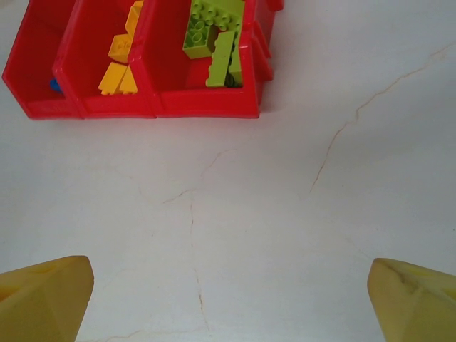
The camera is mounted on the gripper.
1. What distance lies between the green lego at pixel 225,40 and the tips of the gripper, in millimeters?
255 millimeters
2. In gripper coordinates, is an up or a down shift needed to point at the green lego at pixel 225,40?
up
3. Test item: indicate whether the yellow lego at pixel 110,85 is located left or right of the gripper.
left
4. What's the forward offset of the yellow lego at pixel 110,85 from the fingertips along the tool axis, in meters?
0.285 meters
